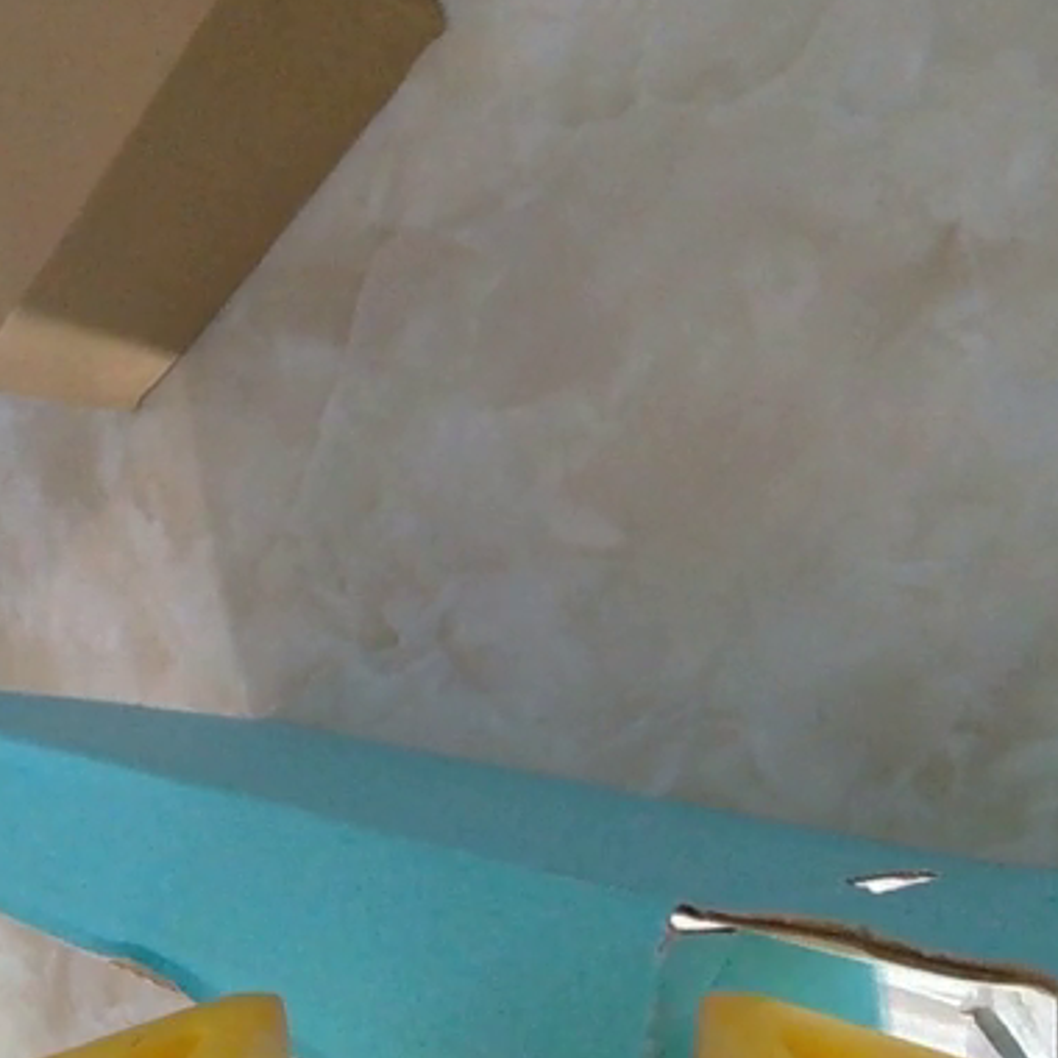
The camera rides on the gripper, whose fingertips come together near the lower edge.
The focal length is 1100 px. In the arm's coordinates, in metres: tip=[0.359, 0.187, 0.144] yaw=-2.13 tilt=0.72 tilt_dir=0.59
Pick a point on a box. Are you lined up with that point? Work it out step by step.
Box: pixel (87, 135)
Spot straight below the gripper: (533, 1023)
Error right in the image ≈ -0.179 m
Error up in the image ≈ 0.119 m
Image right, in the arm's axes = (cos(yaw), sin(yaw)) = (cos(-2.13), sin(-2.13)) = (-0.531, -0.848)
Image up, in the arm's axes = (-sin(yaw), cos(yaw)) = (0.848, -0.531)
Move = error right * image right + error up * image up = -0.179 * (-0.531, -0.848) + 0.119 * (0.848, -0.531) = (0.196, 0.089) m
Target = tip + move = (0.359, 0.187) + (0.196, 0.089) = (0.555, 0.276) m
Length of the move = sqrt(0.196^2 + 0.089^2) = 0.215 m
Lined up (within 0.02 m)? 0.215 >= 0.02, so no
